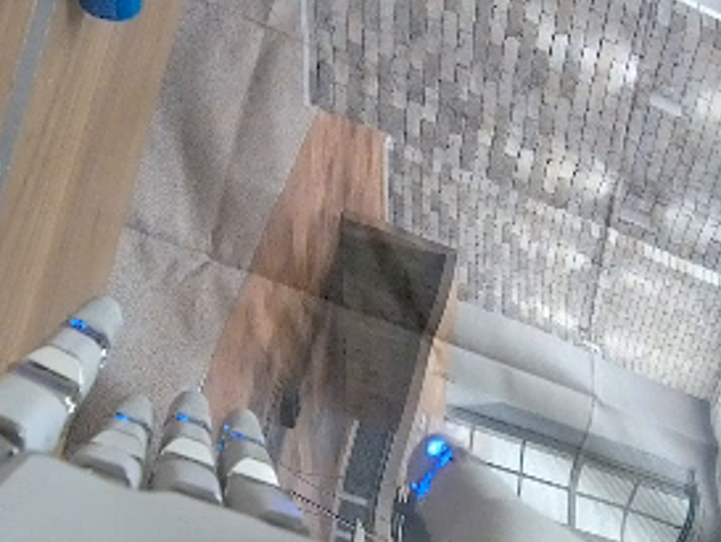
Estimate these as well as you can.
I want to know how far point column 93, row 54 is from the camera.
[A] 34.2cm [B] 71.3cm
A
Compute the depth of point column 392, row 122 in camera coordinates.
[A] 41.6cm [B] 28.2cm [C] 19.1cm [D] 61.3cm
D
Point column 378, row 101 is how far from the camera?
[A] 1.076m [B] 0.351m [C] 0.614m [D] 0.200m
C
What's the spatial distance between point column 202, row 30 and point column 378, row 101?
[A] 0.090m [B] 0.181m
B
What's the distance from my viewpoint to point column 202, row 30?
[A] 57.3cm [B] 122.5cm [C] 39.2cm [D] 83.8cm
A
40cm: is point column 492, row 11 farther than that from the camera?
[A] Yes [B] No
A
